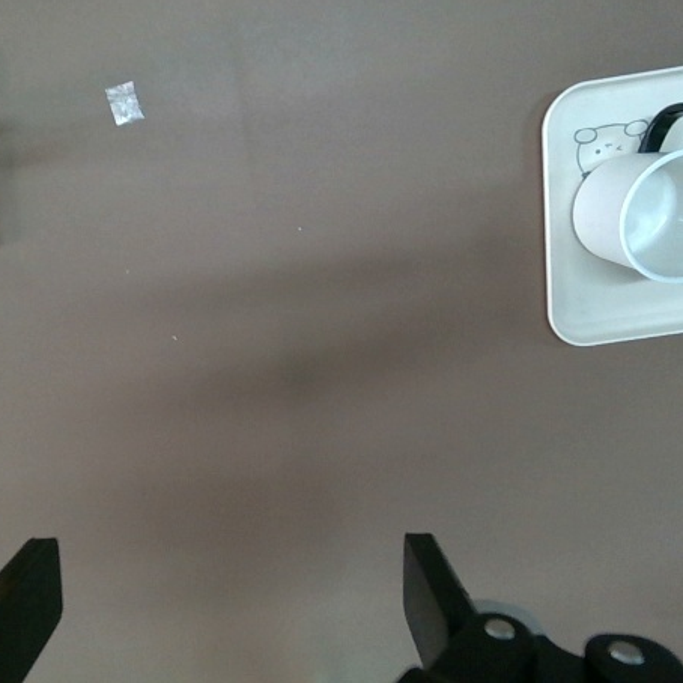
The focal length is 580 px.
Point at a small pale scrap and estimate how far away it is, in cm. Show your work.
Location: (122, 97)
Edge pixels: (118, 86), (130, 122)
Span in pixels = sqrt((130 - 118)**2 + (122 - 86)**2) = 38 px
Physical span ~ 2.9 cm
Distance from the camera = focal length * physical span / span in pixels = 580 * 2.9 / 38 = 44.3 cm
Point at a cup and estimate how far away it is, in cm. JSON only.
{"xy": [664, 215], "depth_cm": 49.0}
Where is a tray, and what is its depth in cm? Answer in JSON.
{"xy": [604, 303], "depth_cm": 50.8}
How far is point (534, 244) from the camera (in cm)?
49.8
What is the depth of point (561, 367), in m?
0.527
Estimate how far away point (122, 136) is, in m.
0.479
